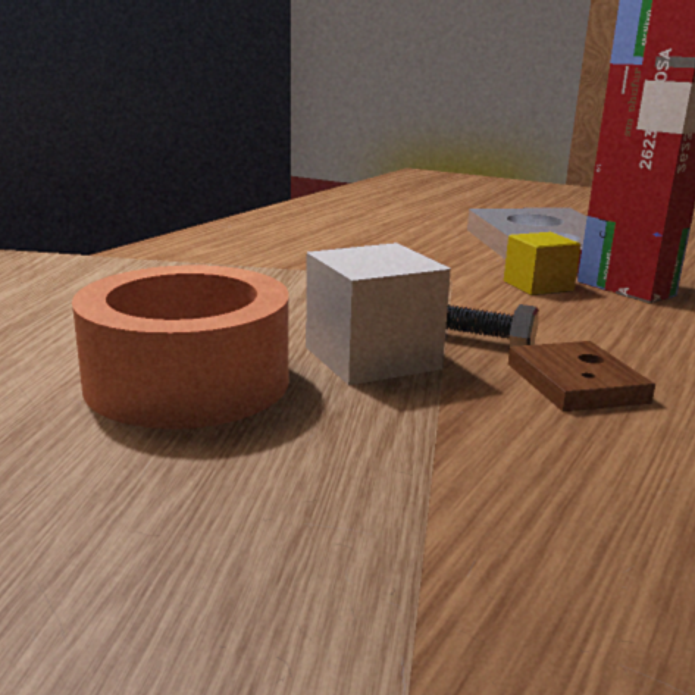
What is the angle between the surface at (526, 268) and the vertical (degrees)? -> 1
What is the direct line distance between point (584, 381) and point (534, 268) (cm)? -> 17.2
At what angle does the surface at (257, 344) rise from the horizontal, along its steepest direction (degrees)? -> 90
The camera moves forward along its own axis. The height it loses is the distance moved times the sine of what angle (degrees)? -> 22
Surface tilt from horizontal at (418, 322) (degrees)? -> 90
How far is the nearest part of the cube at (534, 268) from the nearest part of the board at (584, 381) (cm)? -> 11.4
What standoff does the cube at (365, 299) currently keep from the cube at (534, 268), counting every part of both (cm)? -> 13.4
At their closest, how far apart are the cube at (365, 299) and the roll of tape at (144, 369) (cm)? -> 2.3
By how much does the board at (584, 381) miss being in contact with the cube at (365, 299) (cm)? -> 3.9
